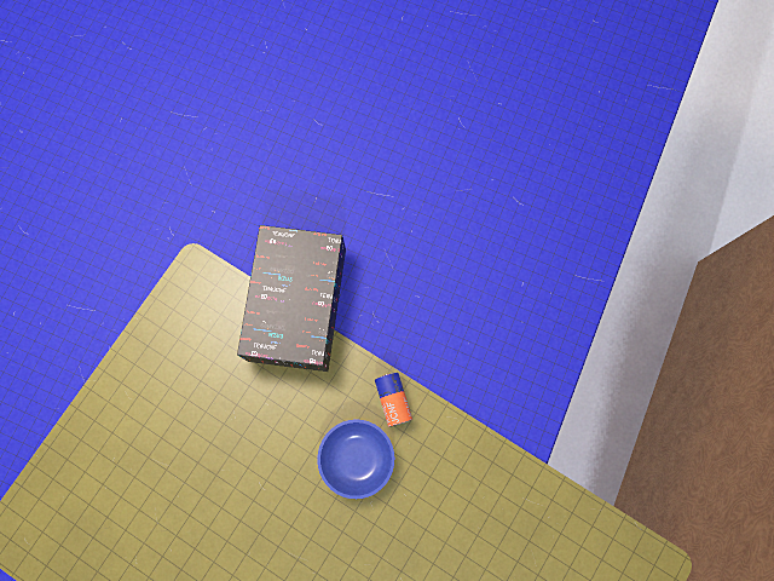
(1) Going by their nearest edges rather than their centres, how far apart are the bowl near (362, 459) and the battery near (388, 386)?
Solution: 8 millimeters.
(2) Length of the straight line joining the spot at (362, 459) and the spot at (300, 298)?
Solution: 175 millimeters.
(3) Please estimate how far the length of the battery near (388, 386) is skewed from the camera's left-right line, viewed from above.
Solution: 73°.
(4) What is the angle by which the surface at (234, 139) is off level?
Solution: 0°.
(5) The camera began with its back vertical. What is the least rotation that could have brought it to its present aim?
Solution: 77°.
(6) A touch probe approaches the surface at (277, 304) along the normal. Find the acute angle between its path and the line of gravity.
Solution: 0°.
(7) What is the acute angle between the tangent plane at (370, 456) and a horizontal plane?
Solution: 2°.
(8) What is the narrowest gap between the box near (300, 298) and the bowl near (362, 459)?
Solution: 55 millimeters.
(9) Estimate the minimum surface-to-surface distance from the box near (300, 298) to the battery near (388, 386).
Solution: 50 millimeters.
